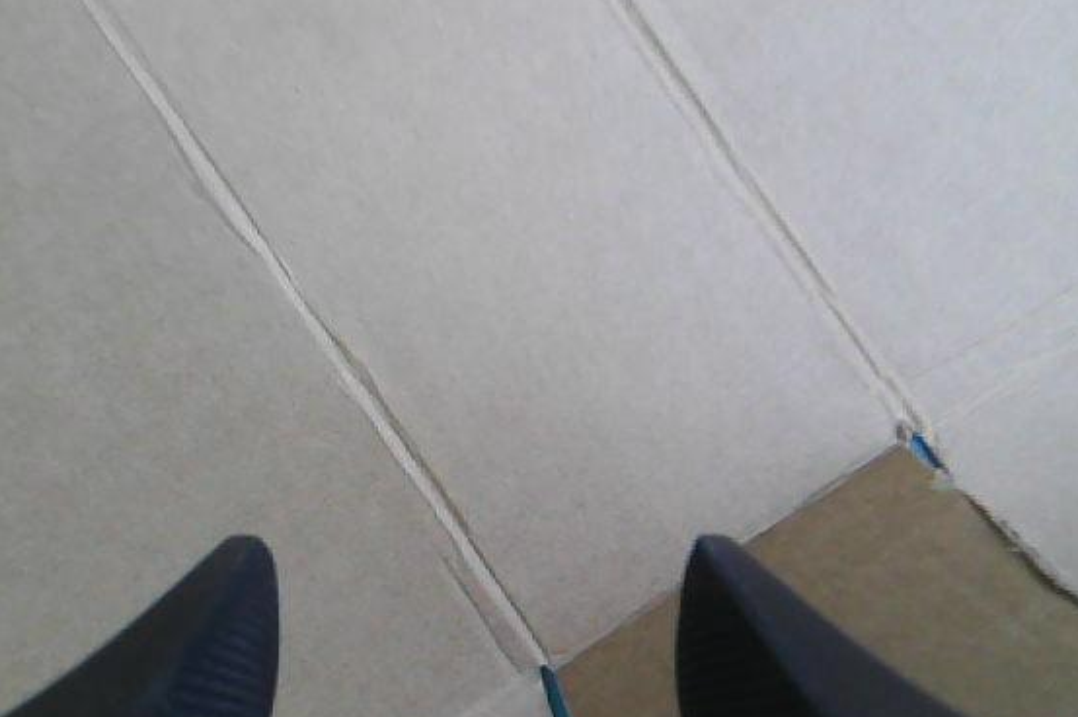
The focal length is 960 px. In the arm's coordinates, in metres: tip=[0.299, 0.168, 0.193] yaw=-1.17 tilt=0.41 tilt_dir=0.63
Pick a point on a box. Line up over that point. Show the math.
Box: at (427, 223)
Where the gripper would land: (509, 504)
Error right in the picture ≈ -0.020 m
Error up in the picture ≈ 0.065 m
Picture right, in the arm's axes = (cos(yaw), sin(yaw)) = (cos(-1.17), sin(-1.17)) = (0.390, -0.921)
Picture up, in the arm's axes = (-sin(yaw), cos(yaw)) = (0.921, 0.390)
Move = error right × picture right + error up × picture up = -0.020 × (0.390, -0.921) + 0.065 × (0.921, 0.390) = (0.052, 0.044) m
New position = tip + move = (0.299, 0.168) + (0.052, 0.044) = (0.351, 0.212) m
Length of the move = √(0.052² + 0.044²) = 0.068 m
Lined up already (within 0.02 m)? 0.068 ≥ 0.02, so no
